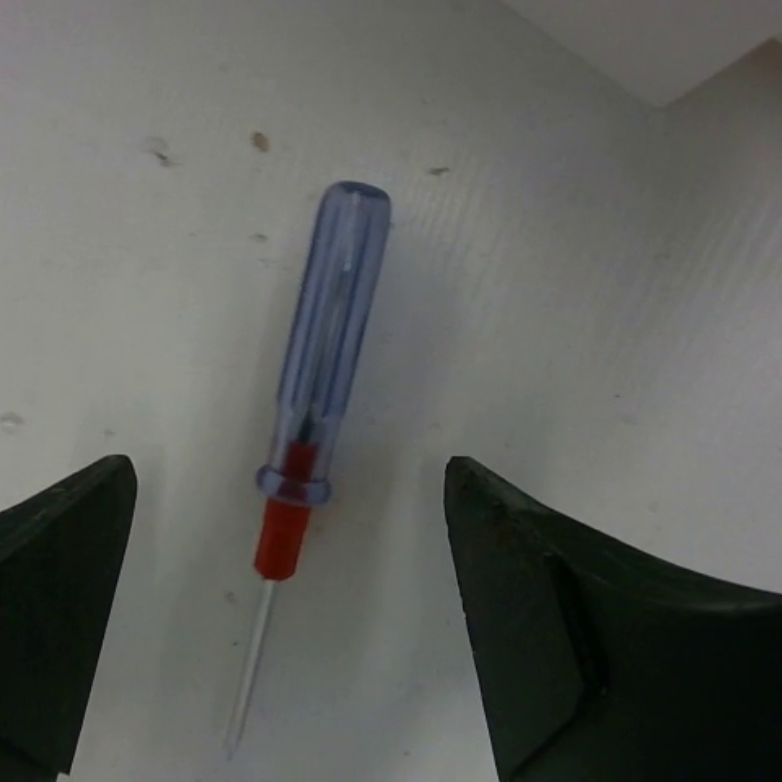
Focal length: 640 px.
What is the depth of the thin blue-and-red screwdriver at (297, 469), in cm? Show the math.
Physical size ≈ 1.6 cm
Edges: (266, 462), (326, 476)
Apparent size = √((326 − 266)² + (476 − 462)²) = 62 px
Distance from the camera = focal length × physical size / apparent size = 640 × 1.6 / 62 = 16.5 cm
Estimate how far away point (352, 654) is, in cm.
18.6
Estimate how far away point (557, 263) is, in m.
0.159
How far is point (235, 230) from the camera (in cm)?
16.6
